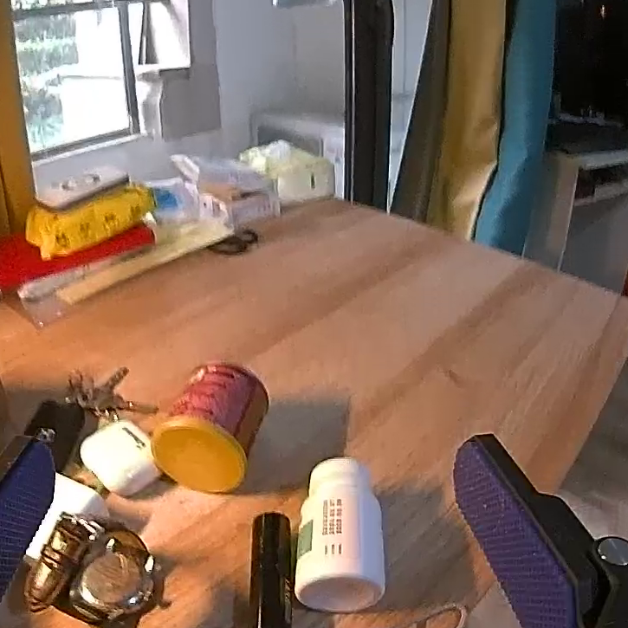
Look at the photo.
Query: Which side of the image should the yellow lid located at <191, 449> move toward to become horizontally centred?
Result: right
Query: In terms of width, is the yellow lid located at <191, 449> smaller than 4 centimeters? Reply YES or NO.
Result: NO
